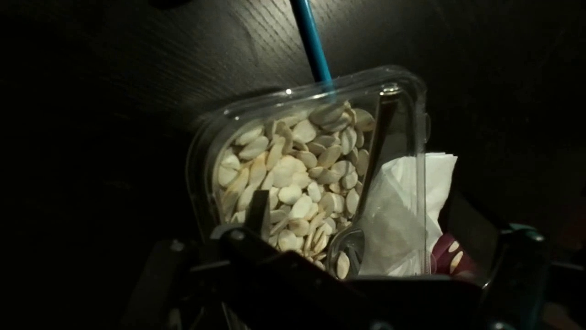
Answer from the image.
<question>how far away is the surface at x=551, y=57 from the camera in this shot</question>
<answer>Its depth is about 39.0 cm.</answer>
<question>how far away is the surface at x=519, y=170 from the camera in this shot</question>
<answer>Its depth is about 41.5 cm.</answer>
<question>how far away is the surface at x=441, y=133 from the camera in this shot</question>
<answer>Its depth is about 31.3 cm.</answer>
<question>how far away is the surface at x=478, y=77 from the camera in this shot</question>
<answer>Its depth is about 32.3 cm.</answer>
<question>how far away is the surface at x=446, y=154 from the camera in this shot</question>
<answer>Its depth is about 32.3 cm.</answer>
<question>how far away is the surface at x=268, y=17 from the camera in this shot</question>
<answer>Its depth is about 19.8 cm.</answer>
